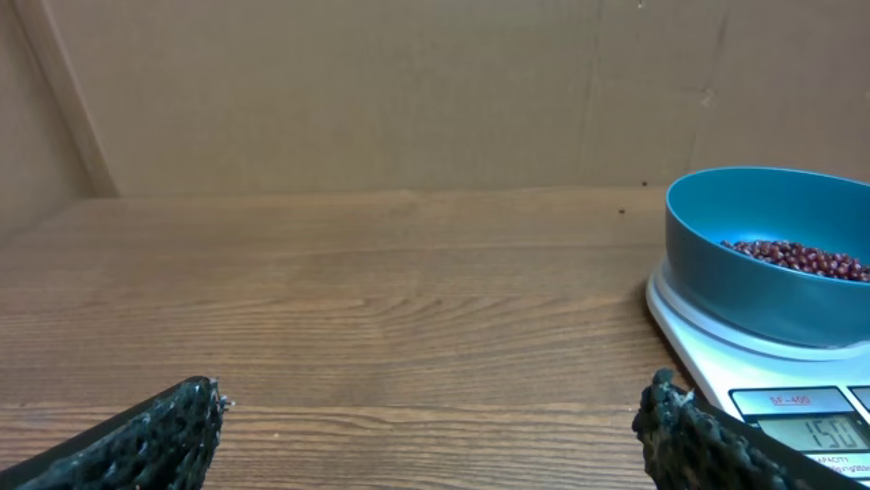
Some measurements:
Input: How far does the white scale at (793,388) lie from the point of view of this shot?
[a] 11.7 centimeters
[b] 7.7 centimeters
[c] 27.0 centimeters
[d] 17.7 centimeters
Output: c
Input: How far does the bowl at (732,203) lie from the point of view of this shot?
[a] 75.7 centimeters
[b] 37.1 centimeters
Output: b
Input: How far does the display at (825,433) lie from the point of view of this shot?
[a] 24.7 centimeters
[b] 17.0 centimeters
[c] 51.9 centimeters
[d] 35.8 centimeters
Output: a
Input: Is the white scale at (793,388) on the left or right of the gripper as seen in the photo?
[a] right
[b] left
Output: a
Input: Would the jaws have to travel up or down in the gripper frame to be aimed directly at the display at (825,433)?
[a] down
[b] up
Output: a
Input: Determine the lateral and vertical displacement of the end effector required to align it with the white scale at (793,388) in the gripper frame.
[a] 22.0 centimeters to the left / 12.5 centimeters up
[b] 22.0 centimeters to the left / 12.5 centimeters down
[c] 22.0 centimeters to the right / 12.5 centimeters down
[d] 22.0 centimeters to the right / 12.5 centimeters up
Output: c
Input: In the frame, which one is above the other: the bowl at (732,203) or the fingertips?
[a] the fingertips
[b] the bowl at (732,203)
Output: b
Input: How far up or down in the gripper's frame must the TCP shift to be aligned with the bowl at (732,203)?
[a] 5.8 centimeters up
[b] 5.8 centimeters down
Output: b
